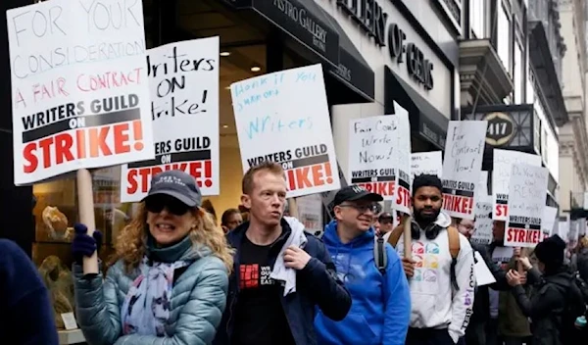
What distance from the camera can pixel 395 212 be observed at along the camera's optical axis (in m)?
9.09

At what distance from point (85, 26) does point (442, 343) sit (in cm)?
360

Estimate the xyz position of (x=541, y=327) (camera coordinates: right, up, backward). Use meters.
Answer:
(2.21, -1.39, -8.76)

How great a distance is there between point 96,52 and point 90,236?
3.11 feet

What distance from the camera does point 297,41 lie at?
9.27m

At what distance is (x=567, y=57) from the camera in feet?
261

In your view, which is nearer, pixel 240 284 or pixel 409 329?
pixel 240 284

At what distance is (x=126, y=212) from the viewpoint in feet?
24.0

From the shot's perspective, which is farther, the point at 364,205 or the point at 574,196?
the point at 574,196

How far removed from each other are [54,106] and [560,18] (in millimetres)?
73342

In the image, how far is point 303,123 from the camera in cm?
620

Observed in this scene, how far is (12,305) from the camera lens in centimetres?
249

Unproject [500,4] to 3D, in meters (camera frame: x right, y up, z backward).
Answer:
(6.05, 4.93, -28.77)

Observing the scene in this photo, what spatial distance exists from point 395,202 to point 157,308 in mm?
4084

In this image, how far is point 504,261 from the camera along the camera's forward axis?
396 inches

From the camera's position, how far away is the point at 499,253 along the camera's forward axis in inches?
400

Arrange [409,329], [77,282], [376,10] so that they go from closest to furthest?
[77,282] < [409,329] < [376,10]

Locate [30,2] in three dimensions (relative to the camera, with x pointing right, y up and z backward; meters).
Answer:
(-1.60, 1.03, -5.95)

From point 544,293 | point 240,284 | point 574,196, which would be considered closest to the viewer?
point 240,284

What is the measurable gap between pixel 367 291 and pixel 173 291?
1.99 metres

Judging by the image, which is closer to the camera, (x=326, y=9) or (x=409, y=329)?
(x=409, y=329)

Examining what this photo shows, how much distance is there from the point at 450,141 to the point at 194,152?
199 inches

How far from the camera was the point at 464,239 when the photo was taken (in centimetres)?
689
